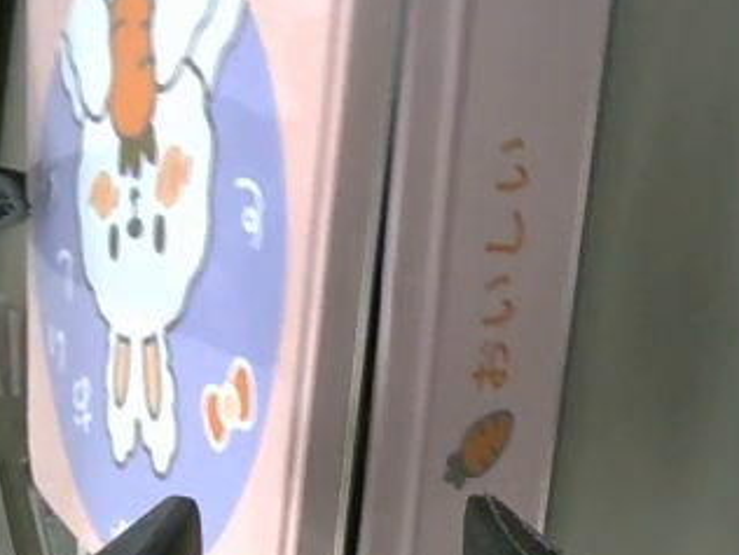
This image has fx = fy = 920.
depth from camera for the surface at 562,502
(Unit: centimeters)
roughly 20.6 cm
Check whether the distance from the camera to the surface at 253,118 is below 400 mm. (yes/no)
yes
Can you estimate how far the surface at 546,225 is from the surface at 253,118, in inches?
roughly 2.5 in
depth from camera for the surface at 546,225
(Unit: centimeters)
roughly 19.1 cm
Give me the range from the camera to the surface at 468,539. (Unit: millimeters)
roughly 138 mm
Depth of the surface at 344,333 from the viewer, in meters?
roughly 0.164 m
